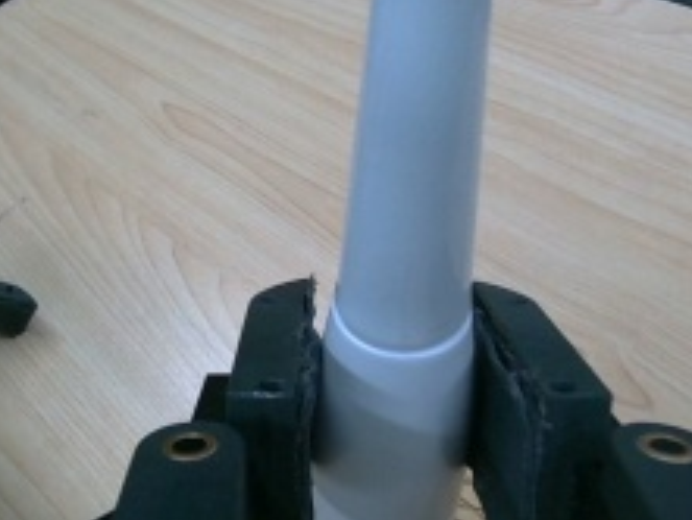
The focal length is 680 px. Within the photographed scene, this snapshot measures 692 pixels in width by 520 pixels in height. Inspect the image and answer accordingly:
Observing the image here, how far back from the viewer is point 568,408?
7.4 cm

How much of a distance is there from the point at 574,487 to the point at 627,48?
0.933ft

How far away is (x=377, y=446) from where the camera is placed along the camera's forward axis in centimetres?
9.0

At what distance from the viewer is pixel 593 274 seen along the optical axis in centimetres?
24.9

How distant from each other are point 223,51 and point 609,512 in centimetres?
32.3

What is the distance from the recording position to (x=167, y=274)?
0.272 meters

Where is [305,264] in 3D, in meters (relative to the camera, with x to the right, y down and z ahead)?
(-0.016, 0.002, 0.266)

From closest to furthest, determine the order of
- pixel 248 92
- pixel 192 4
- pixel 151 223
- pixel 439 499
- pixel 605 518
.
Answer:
pixel 605 518
pixel 439 499
pixel 151 223
pixel 248 92
pixel 192 4

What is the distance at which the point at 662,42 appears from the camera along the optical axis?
1.025ft

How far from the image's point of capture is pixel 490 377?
0.090 m

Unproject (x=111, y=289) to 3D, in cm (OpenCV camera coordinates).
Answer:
(-9.5, 1.2, 27.0)

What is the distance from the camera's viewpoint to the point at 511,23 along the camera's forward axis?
333 mm

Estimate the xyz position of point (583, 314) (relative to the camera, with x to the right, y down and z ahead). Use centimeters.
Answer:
(8.3, 1.9, 24.0)

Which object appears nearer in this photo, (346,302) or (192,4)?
(346,302)

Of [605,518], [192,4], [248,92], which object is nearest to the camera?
[605,518]

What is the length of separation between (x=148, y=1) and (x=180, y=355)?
0.762 feet

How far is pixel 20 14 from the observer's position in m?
0.398

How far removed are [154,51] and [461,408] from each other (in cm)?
31.9

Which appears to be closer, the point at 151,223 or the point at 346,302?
the point at 346,302

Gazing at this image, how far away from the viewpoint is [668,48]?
30.9cm

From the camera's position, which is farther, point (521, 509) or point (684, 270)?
point (684, 270)

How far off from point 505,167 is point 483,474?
208 millimetres

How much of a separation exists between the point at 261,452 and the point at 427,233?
0.104 ft
